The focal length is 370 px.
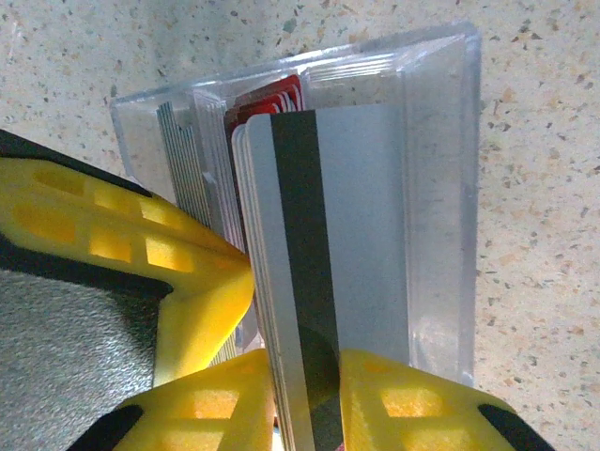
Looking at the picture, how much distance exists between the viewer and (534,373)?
5.56 inches

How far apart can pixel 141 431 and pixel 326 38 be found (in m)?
0.13

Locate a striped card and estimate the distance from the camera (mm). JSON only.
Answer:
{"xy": [361, 235], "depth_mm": 94}

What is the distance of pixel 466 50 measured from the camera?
0.12 meters

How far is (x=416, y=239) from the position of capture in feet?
0.46

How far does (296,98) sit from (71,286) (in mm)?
56

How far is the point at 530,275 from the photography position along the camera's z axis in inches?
5.16

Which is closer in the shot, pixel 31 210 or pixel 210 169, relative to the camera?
pixel 31 210

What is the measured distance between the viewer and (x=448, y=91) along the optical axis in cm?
12.1

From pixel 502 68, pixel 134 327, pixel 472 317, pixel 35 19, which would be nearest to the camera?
pixel 134 327

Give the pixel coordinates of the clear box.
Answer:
(440, 188)

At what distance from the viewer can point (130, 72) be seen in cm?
15.7

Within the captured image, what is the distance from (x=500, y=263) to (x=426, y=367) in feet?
0.18

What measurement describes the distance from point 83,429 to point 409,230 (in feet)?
0.38

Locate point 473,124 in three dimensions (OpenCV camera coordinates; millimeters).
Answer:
(58, -34, 122)

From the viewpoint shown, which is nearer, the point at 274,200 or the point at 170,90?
the point at 274,200

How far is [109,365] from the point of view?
0.219 ft

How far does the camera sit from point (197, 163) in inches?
4.04

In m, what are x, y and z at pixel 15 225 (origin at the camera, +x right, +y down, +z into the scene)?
(-0.049, 0.000, 0.063)
